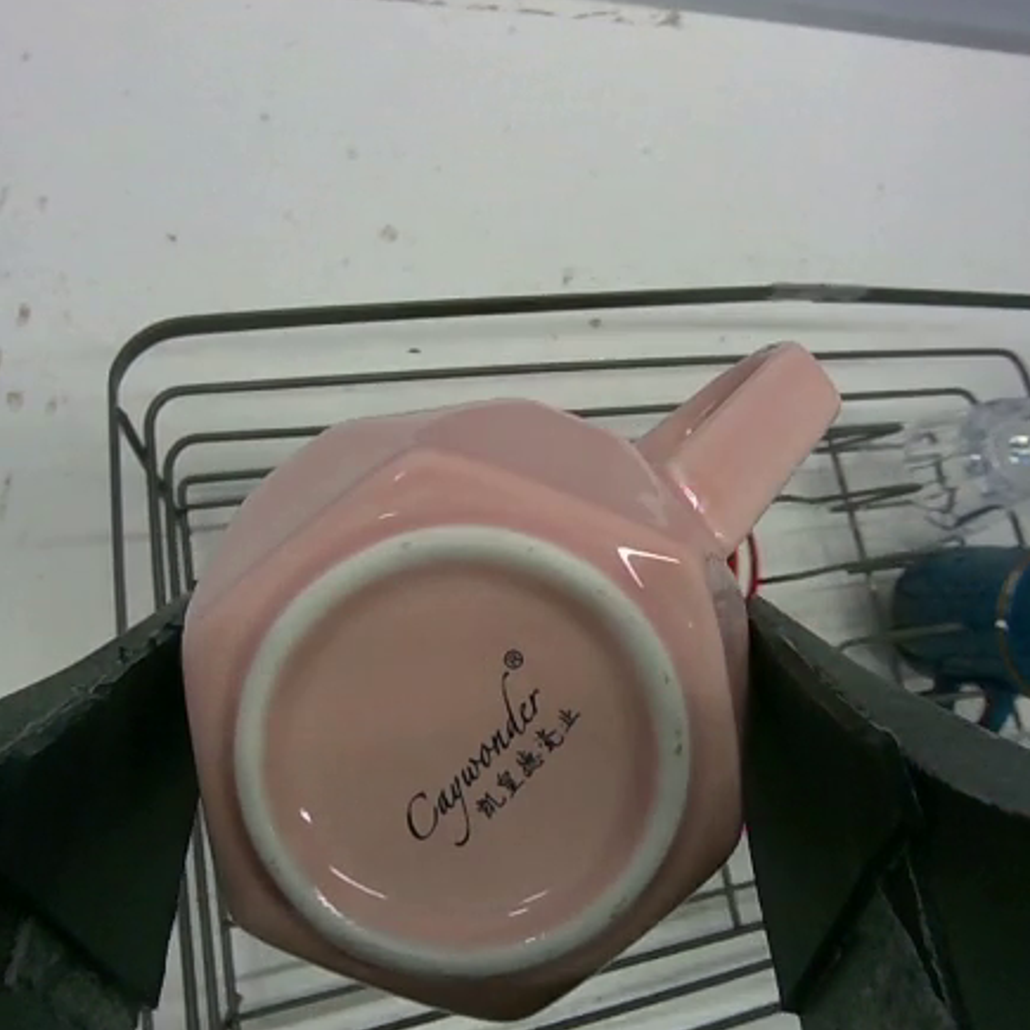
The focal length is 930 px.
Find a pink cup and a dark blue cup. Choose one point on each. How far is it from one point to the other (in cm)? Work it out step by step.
Pink cup: at (467, 640), depth ≈ 12.0 cm
Dark blue cup: at (1005, 621), depth ≈ 36.7 cm
Gap across the image ≈ 20.2 cm
Depth gap = 36.7 - 12.0 = 24.7 cm
Distance = √(gap across the image² + depth gap²) = √(20.2² + 24.7²) = 31.9 cm
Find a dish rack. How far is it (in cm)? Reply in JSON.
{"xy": [214, 396], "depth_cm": 39.2}
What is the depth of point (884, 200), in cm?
54.6
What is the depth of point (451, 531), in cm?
11.6
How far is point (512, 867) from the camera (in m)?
0.12
